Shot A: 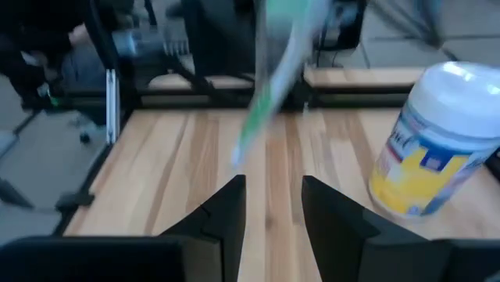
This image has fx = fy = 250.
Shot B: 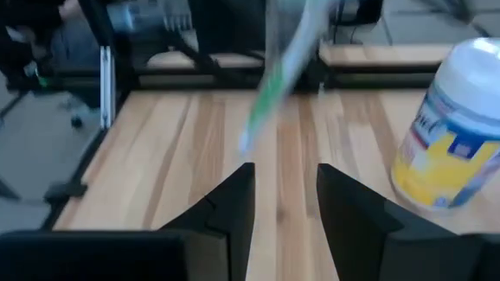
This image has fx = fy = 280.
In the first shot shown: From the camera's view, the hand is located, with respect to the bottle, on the left.
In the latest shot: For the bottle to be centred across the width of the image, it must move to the left.
